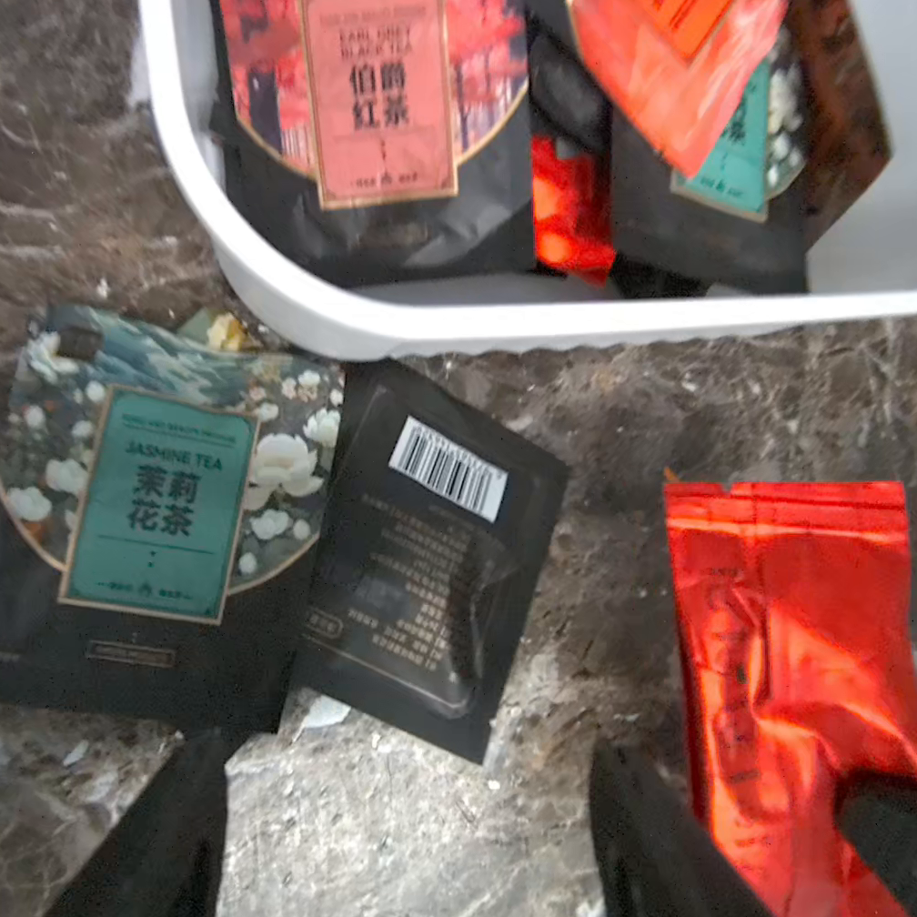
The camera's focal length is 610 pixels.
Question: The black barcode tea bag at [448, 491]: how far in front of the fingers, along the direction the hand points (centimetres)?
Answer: 9.4

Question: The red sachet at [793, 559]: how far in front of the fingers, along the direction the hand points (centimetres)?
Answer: 3.8

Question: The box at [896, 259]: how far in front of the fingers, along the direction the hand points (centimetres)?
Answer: 13.6

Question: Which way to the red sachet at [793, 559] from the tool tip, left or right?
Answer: right

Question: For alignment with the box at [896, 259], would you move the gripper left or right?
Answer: right

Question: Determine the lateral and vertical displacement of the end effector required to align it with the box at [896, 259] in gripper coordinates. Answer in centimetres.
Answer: 15.2 right; 4.4 up

